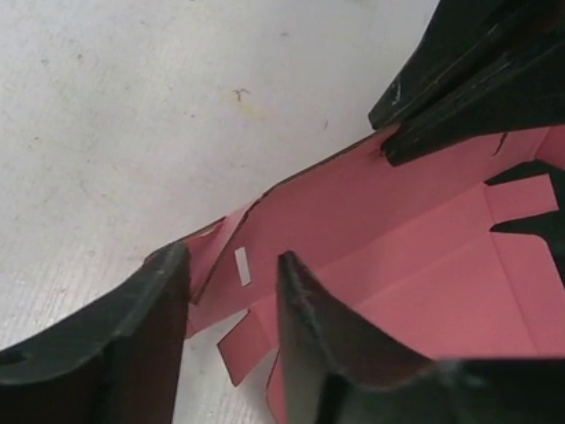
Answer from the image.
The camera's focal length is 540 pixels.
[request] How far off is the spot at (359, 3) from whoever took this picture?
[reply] 31.9 centimeters
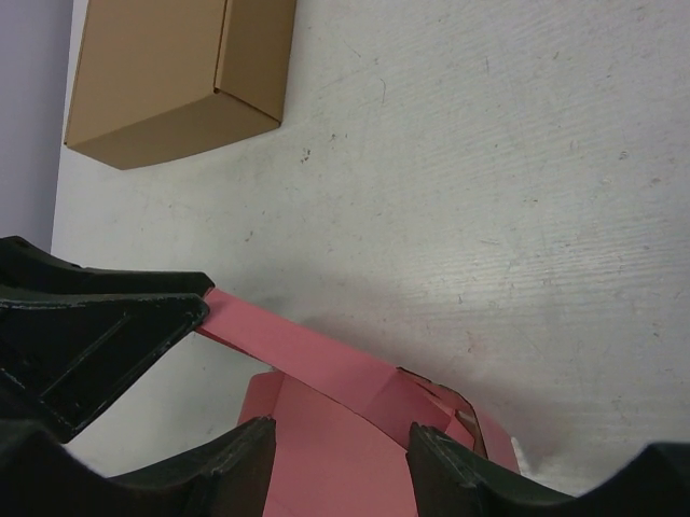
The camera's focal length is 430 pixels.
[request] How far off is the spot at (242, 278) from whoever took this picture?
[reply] 32.3 centimeters
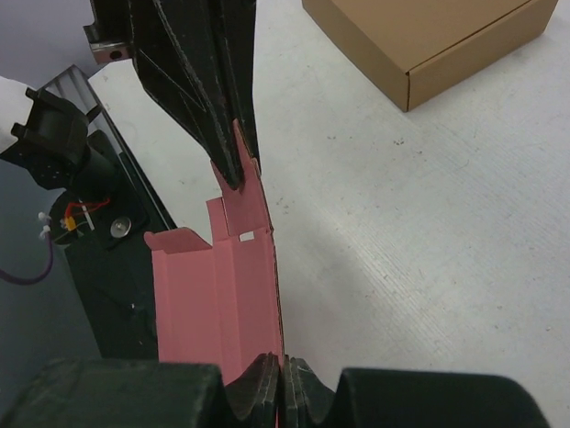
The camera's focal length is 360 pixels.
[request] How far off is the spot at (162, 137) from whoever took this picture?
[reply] 44.6 centimeters
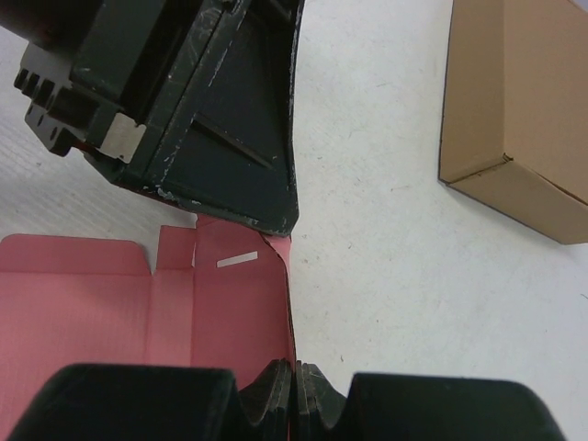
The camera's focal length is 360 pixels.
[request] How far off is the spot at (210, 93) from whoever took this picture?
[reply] 10.5 centimeters
